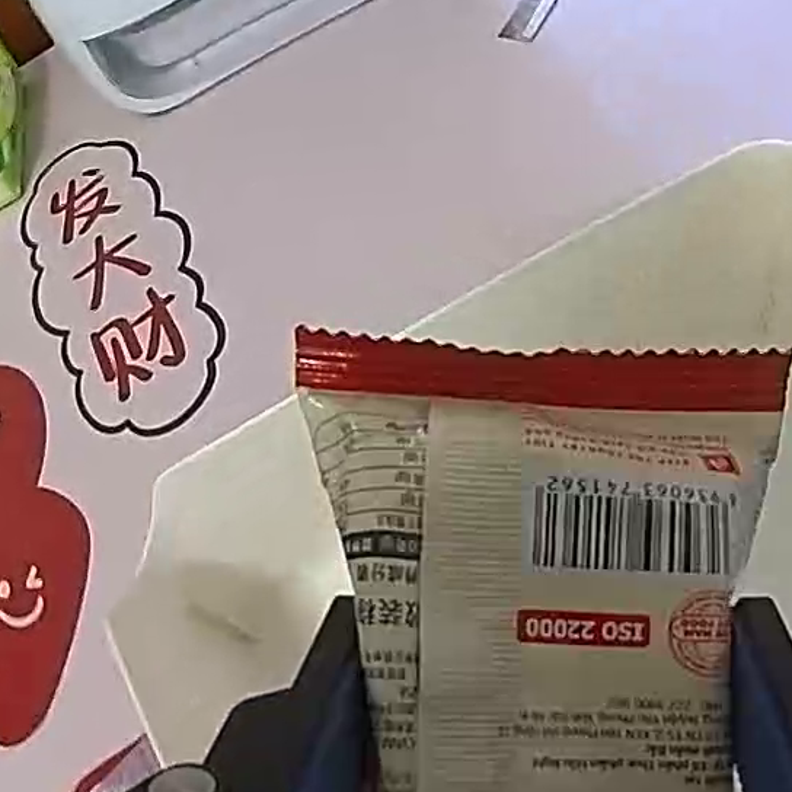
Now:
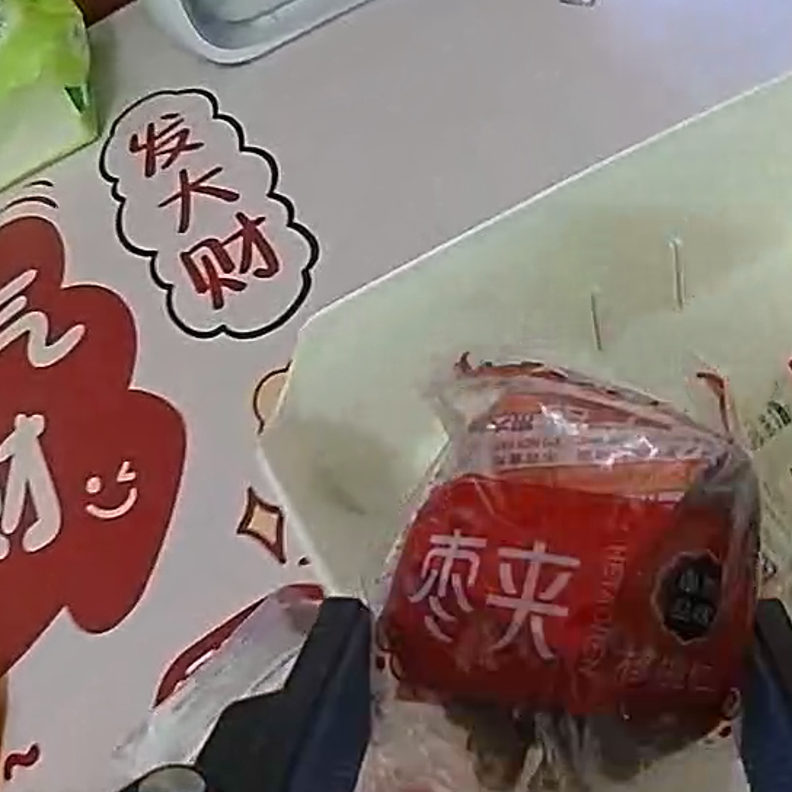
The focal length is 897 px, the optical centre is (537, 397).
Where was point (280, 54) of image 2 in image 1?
[203, 101]
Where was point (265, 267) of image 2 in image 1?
[172, 353]
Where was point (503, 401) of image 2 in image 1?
moved
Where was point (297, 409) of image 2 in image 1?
[166, 559]
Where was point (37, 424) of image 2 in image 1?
out of view
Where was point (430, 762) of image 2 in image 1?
out of view
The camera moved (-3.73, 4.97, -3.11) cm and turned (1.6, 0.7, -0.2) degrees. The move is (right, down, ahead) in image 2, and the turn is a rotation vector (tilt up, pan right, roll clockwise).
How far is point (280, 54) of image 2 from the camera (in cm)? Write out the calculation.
Same point in image 1: (203, 101)
Lens distortion: too large to triangulate
Depth by eye ≈ 48.2 cm
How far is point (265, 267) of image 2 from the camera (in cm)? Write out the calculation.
Same point in image 1: (172, 353)
Lens distortion: too large to triangulate
Depth by eye ≈ 39.2 cm
